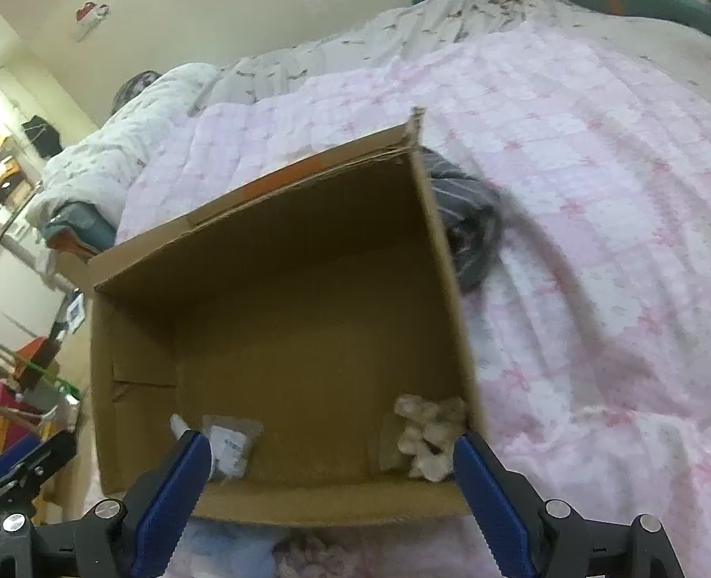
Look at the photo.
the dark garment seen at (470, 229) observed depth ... 28.1cm.
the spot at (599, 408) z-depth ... 19.7cm.
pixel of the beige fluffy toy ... (429, 427)
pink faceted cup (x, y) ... No pink faceted cup in this image.
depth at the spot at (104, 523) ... 5.3cm.
